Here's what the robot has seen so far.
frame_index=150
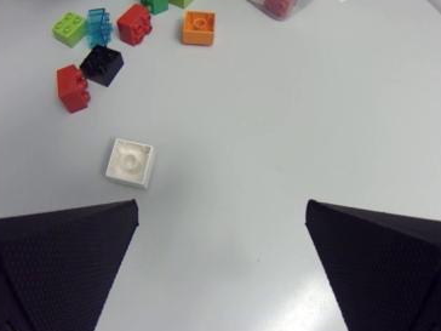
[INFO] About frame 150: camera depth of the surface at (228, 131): 24.5 cm
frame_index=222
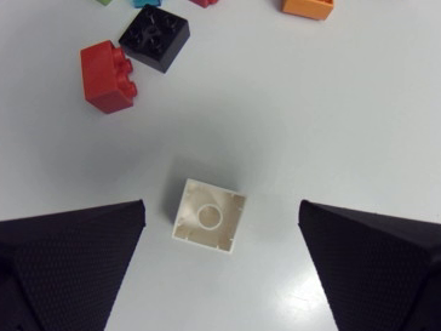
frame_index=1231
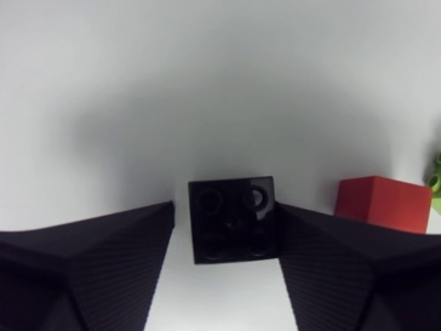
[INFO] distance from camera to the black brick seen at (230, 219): 11.4 cm
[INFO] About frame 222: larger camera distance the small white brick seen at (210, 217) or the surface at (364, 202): the surface at (364, 202)
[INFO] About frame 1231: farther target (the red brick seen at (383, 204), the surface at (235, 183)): the surface at (235, 183)
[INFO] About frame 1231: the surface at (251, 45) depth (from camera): 12.6 cm
